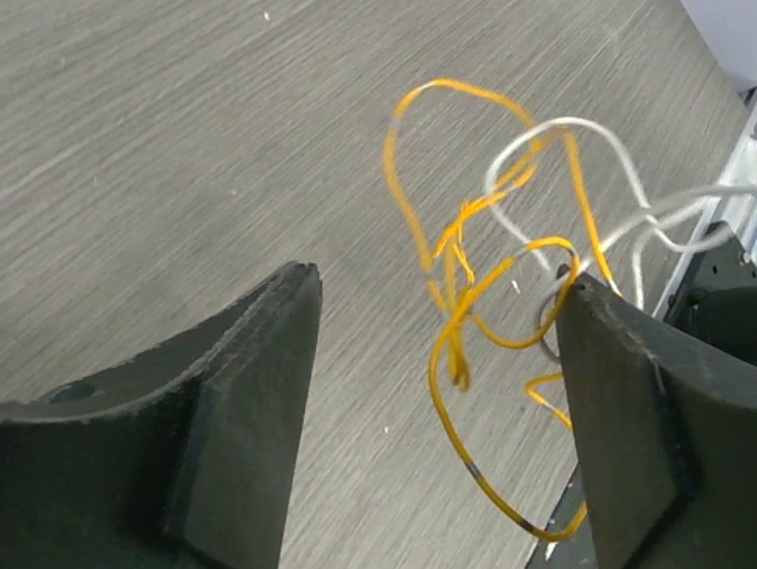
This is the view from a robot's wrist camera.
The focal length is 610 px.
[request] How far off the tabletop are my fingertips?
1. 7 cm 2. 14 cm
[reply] 2
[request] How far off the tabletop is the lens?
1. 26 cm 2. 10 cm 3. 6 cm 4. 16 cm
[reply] 1
